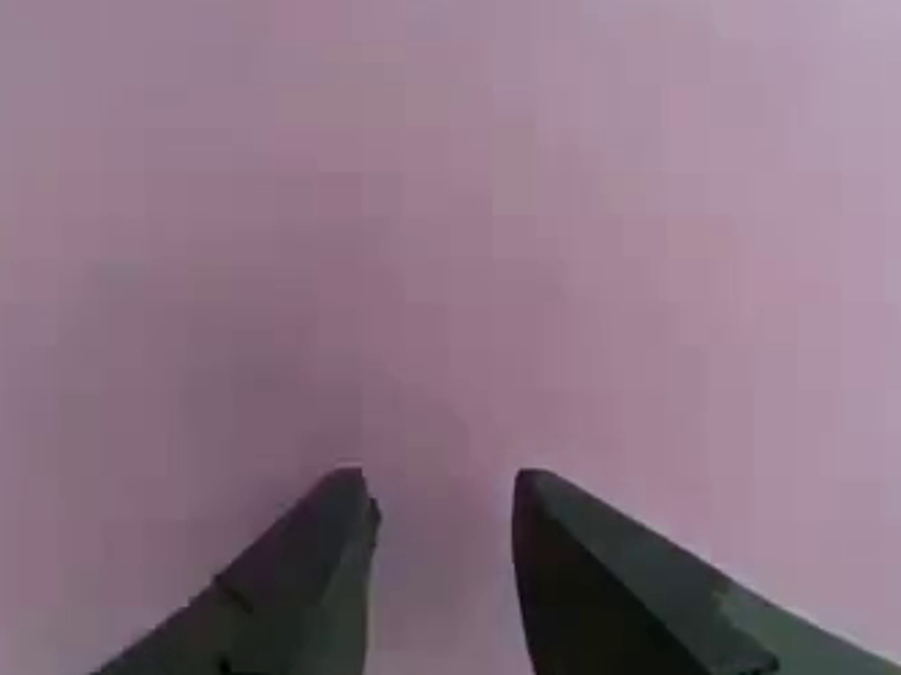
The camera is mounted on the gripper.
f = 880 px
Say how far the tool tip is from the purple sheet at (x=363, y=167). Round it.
0.05 metres
